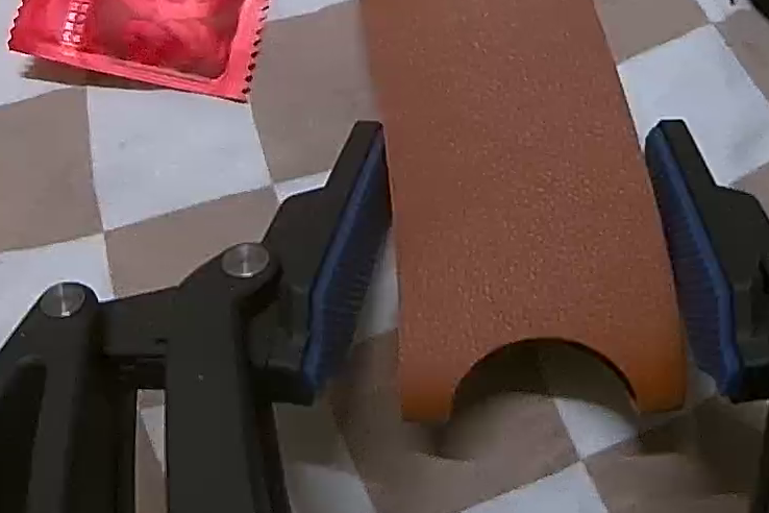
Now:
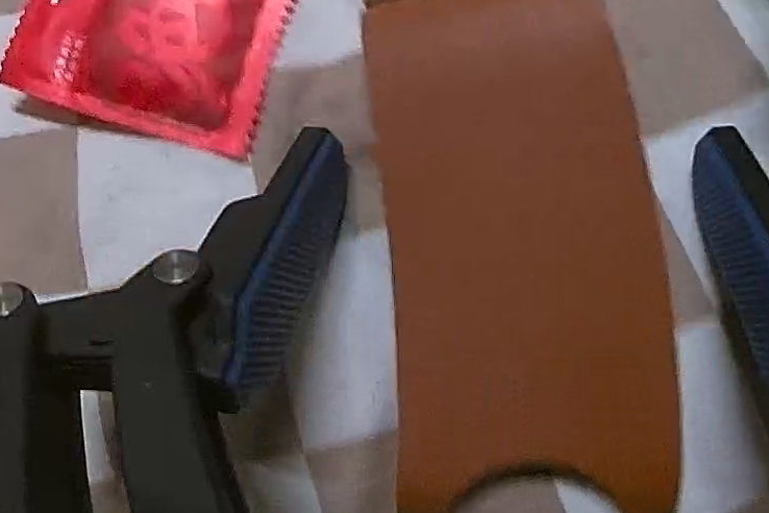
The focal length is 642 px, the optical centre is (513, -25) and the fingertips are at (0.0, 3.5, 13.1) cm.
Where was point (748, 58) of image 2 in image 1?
[689, 0]
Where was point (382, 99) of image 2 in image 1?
[378, 45]
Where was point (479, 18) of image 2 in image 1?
out of view
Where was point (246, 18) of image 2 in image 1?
out of view
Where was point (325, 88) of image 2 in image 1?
[313, 34]
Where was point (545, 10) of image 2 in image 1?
out of view
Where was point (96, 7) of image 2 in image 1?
out of view
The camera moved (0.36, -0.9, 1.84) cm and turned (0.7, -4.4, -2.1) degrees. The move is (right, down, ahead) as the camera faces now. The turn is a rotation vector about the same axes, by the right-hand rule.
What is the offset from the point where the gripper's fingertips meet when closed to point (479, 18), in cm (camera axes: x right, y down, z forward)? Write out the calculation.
In image 1: out of view, so can't triangulate
Depth by eye ≈ 11.7 cm
Right of the camera = (x − centre x) × depth / focal length = (479 − 513) × 11.7 / 642 = -0.6 cm
Down from the camera = (y − centre y) × depth / focal length = (18 − (-25)) × 11.7 / 642 = 0.8 cm
From the fingertips = (right, down, depth) − fingertips = (-0.6, 0.8, 11.7) − (0.0, 3.5, 13.1) = (-0.6, -2.7, -1.4) cm
Between the fingers? no
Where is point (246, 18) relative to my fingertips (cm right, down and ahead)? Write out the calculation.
In image 1: out of view, so can't triangulate
Depth by eye ≈ 13.1 cm
Right of the camera ≈ -5.8 cm
Down from the camera ≈ 0.9 cm
From the fingertips = (right, down, depth) − fingertips = (-5.8, 0.9, 13.1) − (0.0, 3.5, 13.1) = (-5.8, -2.6, 0.0) cm
Between the fingers? no
